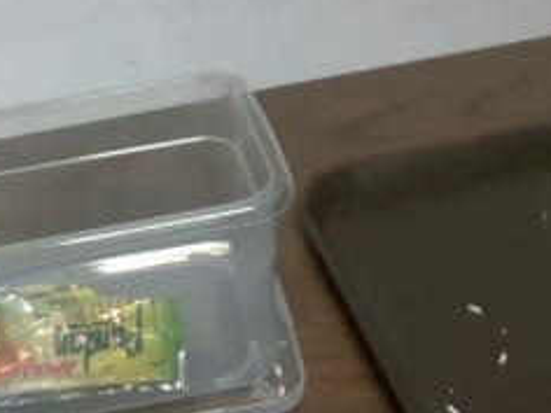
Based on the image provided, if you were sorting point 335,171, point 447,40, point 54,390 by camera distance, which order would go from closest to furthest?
point 54,390 < point 335,171 < point 447,40

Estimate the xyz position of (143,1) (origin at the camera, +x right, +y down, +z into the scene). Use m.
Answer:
(-0.102, -0.157, 0.575)

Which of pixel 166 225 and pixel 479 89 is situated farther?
pixel 479 89

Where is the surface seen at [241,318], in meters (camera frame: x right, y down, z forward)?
(-0.015, 0.046, 0.315)

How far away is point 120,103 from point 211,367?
5.55 inches

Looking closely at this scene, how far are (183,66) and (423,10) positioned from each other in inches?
7.83

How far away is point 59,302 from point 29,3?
1.085 ft

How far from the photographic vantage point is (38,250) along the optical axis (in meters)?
0.27

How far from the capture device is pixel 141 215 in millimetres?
418

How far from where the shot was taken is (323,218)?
451 mm

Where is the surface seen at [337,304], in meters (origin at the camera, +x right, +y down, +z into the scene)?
(0.029, 0.049, 0.389)

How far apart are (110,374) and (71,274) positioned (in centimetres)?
6.1

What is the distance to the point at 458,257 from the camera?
410 mm

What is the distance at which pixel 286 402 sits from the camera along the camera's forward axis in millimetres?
327

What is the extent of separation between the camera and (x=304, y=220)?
43.8 centimetres

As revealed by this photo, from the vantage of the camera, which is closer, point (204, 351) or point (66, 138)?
point (204, 351)

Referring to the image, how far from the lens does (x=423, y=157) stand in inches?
19.19

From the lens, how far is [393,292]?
15.29 inches

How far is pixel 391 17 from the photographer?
634mm

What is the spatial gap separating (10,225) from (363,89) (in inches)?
12.50

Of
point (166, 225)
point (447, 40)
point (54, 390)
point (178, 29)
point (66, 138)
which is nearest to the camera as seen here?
point (166, 225)

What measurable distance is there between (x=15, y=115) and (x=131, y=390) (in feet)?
0.50
